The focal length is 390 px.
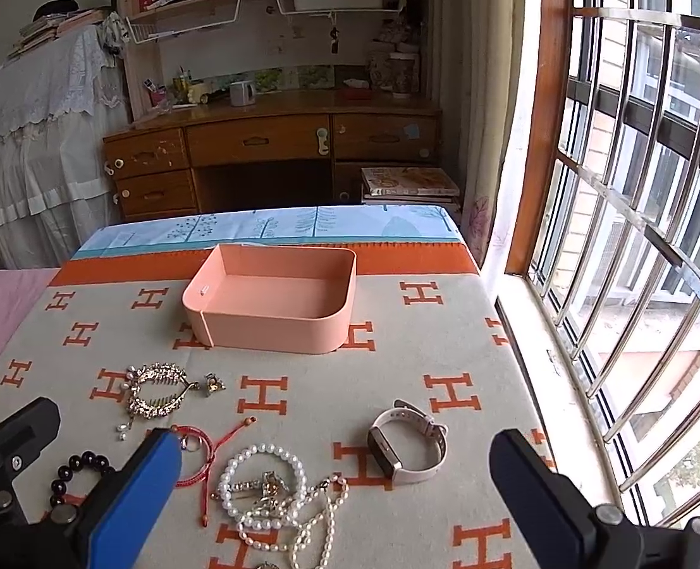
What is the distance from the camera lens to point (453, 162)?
113.1 cm

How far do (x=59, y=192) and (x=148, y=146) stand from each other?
1.372 feet

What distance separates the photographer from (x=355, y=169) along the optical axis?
4.055 ft

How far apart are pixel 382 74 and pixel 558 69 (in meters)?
0.81

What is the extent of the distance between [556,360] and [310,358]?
0.72 metres

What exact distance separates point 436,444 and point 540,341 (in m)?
0.72

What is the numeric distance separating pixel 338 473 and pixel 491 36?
0.79 meters

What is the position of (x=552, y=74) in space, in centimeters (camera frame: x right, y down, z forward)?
(50.0, -53.0, 75.8)

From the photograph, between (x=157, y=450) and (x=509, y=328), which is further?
(x=509, y=328)

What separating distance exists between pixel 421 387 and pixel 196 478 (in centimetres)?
21.5

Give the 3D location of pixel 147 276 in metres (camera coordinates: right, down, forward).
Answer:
(-0.292, -0.017, 0.505)

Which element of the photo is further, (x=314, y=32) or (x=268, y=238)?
(x=314, y=32)

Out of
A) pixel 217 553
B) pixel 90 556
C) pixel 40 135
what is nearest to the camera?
pixel 90 556

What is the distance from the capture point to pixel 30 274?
76.8 cm

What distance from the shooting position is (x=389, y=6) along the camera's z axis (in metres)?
1.12

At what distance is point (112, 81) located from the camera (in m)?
1.21

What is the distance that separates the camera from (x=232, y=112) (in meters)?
1.17

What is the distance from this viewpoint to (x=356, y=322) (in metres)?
0.42

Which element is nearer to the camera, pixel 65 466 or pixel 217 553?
pixel 217 553

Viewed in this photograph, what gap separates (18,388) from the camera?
32.9 cm

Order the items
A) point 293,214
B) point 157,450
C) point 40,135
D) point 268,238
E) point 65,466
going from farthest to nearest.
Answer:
point 40,135
point 293,214
point 268,238
point 65,466
point 157,450

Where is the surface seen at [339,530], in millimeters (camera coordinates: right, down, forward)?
(-6, 175, 237)

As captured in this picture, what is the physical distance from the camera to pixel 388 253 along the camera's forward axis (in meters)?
0.53
